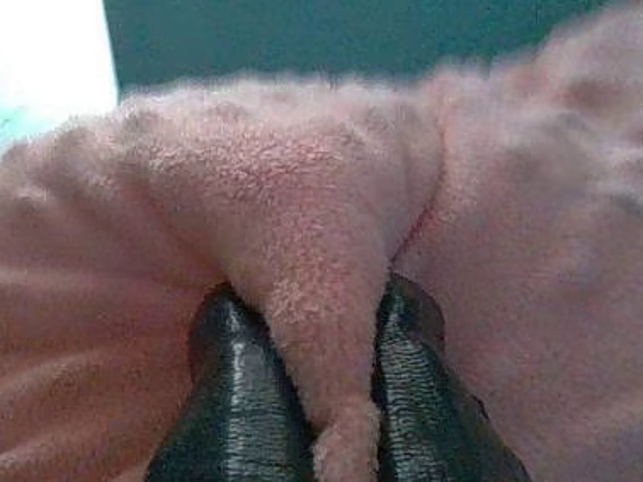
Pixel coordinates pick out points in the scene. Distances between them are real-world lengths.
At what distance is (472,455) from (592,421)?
41 mm

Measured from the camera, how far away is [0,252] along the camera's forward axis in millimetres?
123

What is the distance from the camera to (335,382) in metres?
0.07

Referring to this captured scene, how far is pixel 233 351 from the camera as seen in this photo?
72mm

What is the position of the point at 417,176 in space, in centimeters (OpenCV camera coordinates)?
(1.4, -1.0, 10.8)

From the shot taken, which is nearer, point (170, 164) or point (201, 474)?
point (201, 474)

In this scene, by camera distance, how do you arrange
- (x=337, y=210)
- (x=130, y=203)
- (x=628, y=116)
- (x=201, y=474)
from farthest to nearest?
1. (x=628, y=116)
2. (x=130, y=203)
3. (x=337, y=210)
4. (x=201, y=474)

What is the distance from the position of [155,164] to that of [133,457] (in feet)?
0.15

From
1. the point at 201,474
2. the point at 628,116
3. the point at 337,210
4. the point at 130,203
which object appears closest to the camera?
the point at 201,474

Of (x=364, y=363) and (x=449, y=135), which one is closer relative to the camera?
(x=364, y=363)

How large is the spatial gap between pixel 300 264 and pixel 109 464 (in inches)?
2.03

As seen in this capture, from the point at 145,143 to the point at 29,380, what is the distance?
4.4 cm

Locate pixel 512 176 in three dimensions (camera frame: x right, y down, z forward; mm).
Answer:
(30, -10, 115)

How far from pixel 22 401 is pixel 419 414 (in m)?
0.08

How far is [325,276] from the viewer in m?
0.07

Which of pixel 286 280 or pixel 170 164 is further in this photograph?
pixel 170 164

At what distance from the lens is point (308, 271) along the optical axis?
0.08 metres

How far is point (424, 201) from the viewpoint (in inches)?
4.31

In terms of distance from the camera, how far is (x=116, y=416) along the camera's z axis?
0.350ft

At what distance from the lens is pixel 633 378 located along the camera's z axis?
0.323 feet

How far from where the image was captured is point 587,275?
0.357 ft

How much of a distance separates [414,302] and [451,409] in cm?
1.9

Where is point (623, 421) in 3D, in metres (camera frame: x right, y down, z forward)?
(0.040, 0.024, 0.094)
